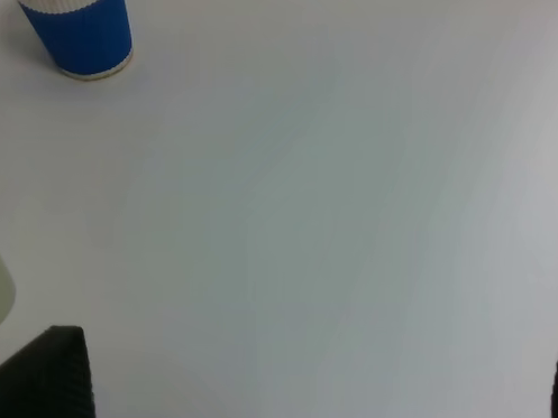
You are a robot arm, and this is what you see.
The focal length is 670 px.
The range from the camera to pixel column 394, row 341 is 36.1 cm.
Of pixel column 65, row 378 and pixel column 494, row 83, the camera is closer to pixel column 65, row 378.
The nearer to the camera, of pixel column 483, row 346 and pixel column 253, row 139, is pixel column 483, row 346.
The picture puts pixel column 405, row 326 at a depth of 36.7 cm.
Judging by eye, pixel column 79, row 230 is 41.8 cm from the camera.
A straight line from pixel column 253, row 139 to pixel column 79, row 230 would be 12.5 cm long.
